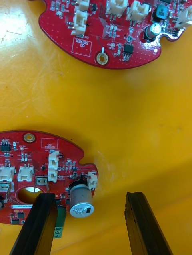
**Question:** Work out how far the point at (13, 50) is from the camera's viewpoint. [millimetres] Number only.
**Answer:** 86

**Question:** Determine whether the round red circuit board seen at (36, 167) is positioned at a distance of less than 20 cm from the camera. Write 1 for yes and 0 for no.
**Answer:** 1

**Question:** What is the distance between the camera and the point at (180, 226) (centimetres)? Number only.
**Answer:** 13.6

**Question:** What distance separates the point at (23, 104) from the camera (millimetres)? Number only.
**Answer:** 97

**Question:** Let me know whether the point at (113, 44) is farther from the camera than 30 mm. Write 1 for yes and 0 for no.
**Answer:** 1

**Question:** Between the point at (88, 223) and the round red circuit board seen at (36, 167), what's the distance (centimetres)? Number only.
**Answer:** 8.1

